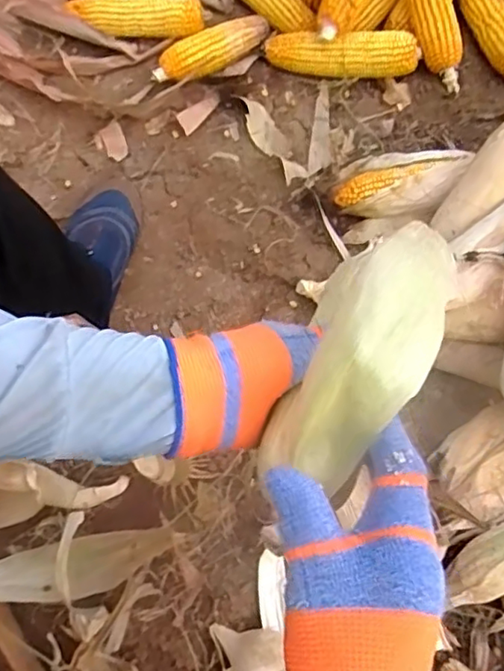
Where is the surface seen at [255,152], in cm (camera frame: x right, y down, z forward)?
(0.6, -25.1, 82.4)

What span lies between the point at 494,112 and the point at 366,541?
702mm

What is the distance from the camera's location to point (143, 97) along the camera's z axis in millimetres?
842

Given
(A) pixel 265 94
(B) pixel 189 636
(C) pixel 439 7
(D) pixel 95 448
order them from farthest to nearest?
(A) pixel 265 94
(C) pixel 439 7
(B) pixel 189 636
(D) pixel 95 448

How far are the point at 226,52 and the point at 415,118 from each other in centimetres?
27.4

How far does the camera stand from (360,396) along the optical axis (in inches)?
11.03

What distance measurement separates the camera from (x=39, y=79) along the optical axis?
85.5cm

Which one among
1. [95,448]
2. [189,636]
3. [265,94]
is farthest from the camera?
[265,94]

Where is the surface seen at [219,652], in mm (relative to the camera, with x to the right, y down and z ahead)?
(-32, 309, 569)

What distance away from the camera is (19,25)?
2.877 ft

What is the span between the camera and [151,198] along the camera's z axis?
0.814 metres

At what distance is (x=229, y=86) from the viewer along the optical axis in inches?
32.96

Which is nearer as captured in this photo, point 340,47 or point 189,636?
point 189,636

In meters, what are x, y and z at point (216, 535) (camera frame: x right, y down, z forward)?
(-0.036, 0.209, 0.615)

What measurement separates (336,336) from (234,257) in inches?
19.91

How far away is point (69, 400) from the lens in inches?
11.49

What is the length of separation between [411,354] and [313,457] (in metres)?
0.076

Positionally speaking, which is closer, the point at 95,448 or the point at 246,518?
the point at 95,448

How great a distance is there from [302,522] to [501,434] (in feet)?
1.554

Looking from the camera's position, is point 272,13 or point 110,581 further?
point 272,13

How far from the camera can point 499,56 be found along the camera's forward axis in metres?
0.786

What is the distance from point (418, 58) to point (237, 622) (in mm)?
732

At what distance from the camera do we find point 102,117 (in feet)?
2.780
